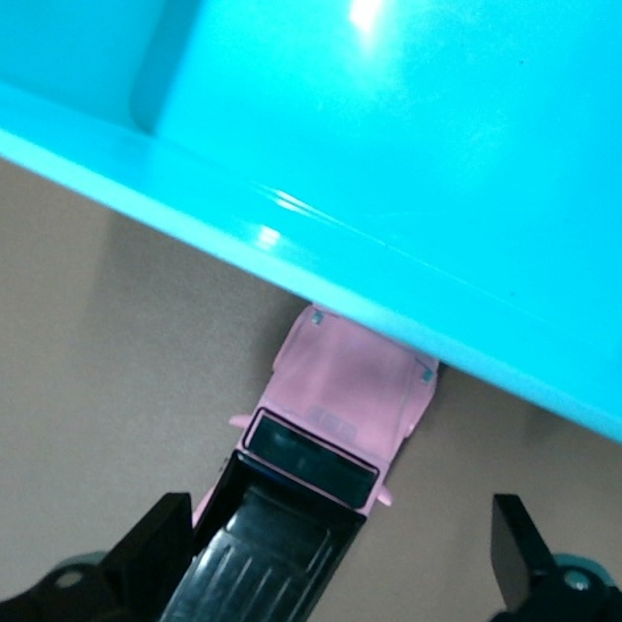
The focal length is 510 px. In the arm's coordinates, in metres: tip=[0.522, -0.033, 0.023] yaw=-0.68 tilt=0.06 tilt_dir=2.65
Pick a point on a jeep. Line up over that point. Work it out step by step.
Jeep: pixel (339, 407)
Going straight down, the gripper lands at: (346, 504)
Offset right in the image ≈ 0.001 m
Offset up in the image ≈ 0.040 m
Image right, in the arm's axes = (cos(yaw), sin(yaw)) = (cos(-0.68), sin(-0.68)) = (0.778, -0.629)
Image up, in the arm's axes = (-sin(yaw), cos(yaw)) = (0.629, 0.778)
Move = offset right × image right + offset up × image up = 0.001 × (0.778, -0.629) + 0.040 × (0.629, 0.778) = (0.026, 0.030) m
New position = tip + move = (0.522, -0.033) + (0.026, 0.030) = (0.548, -0.003) m
Length of the move = √(0.026² + 0.030²) = 0.040 m
Lined up to begin with (within 0.02 m)? 0.040 ≥ 0.02, so no
